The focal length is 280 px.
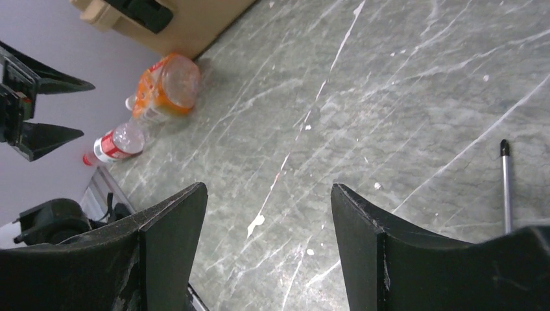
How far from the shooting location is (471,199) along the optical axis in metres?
0.219

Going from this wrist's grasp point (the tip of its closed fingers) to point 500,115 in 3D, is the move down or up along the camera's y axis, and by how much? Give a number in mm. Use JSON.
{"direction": "up", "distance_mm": 50}

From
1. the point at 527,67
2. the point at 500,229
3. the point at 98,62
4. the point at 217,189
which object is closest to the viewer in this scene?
the point at 500,229

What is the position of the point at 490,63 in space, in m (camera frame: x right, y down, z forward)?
(0.182, -0.079, 0.242)

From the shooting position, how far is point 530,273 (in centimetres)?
3.6

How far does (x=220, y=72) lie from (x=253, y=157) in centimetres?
19.9

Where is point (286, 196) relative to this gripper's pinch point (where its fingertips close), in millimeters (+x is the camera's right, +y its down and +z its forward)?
(13, 31, 178)

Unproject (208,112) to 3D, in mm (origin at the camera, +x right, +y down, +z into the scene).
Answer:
(-122, -71, 479)

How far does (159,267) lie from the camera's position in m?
0.092

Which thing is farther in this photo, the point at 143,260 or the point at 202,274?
the point at 202,274

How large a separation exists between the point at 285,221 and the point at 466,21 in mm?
270

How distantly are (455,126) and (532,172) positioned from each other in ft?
0.209

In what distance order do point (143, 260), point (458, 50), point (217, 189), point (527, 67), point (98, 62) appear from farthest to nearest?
point (98, 62)
point (217, 189)
point (458, 50)
point (527, 67)
point (143, 260)

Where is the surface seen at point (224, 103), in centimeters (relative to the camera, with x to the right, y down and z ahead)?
(-9.1, -8.2, 46.0)

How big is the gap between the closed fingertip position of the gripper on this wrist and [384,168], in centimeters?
15.9

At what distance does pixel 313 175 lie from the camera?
0.314m

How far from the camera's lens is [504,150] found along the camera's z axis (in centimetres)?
21.2

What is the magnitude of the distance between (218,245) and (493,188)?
304 millimetres

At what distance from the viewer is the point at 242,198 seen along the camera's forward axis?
0.369 metres

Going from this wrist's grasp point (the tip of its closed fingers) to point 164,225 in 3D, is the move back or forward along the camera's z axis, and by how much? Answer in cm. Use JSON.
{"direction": "back", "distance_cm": 5.3}

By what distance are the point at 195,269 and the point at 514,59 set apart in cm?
41.6

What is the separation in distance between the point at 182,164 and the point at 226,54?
21.1cm

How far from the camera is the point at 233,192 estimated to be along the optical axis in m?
0.383

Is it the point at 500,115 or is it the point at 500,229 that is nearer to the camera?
the point at 500,229

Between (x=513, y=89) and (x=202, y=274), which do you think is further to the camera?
(x=202, y=274)

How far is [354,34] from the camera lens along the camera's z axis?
34.2cm

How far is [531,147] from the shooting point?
8.15 inches
